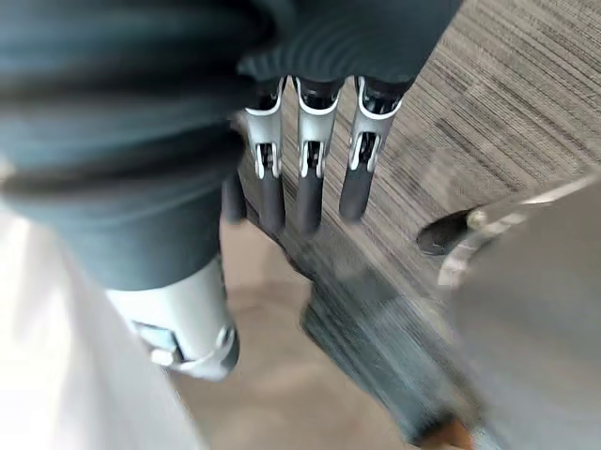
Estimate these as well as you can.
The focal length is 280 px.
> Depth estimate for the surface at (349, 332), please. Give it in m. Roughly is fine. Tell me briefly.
In this image, the depth of the surface at (349, 332) is roughly 0.69 meters.
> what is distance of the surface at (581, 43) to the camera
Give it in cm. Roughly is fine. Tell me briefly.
The camera is separated from the surface at (581, 43) by 51 centimeters.
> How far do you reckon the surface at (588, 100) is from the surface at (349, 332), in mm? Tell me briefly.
distance from the surface at (588, 100) to the surface at (349, 332) is roughly 659 millimeters
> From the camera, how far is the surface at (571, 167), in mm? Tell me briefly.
The surface at (571, 167) lies at roughly 518 millimeters from the camera.
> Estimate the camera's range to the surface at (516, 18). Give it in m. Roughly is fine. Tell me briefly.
Along the camera's viewing axis, the surface at (516, 18) is 0.55 meters out.
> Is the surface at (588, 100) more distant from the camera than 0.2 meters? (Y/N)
Y
